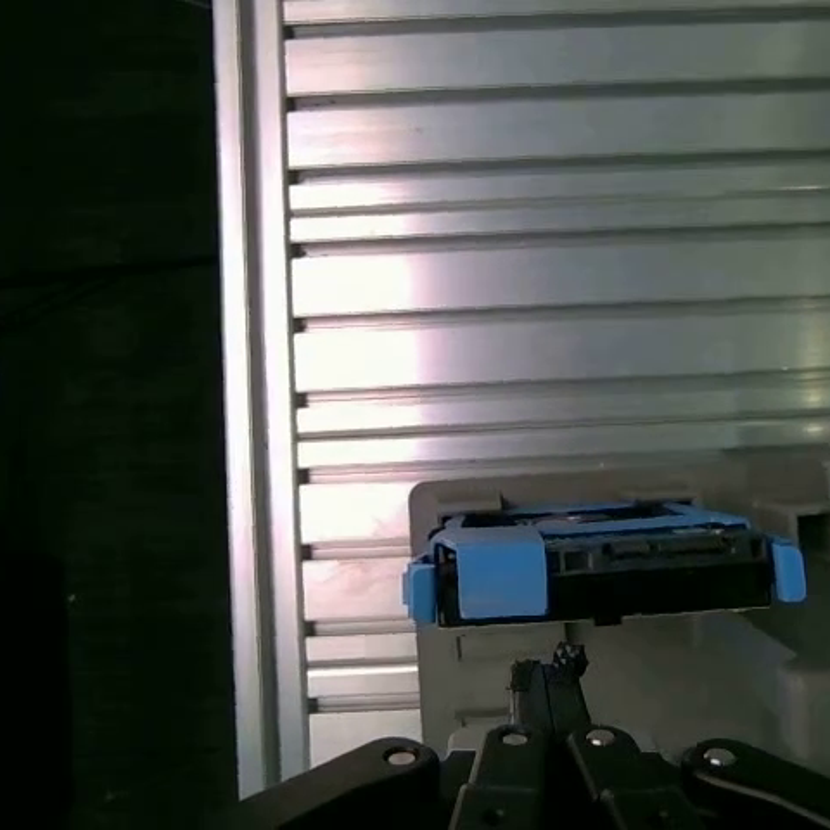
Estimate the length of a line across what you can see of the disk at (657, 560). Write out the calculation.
Real size ~ 11.3 cm
Edges: (407, 575), (801, 553)
Apparent size = sqrt((801 - 407)**2 + (575 - 553)**2) = 395 px
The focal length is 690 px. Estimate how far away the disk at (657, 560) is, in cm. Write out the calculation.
Depth = focal length * real size / apparent size = 690 * 11.3 / 395 = 19.7 cm
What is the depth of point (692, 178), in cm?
36.3
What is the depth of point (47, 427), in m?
1.154
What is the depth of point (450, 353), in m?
0.360
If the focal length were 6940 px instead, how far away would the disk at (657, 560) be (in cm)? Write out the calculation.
Depth = focal length * real size / apparent size = 6940 * 11.3 / 395 = 198.5 cm
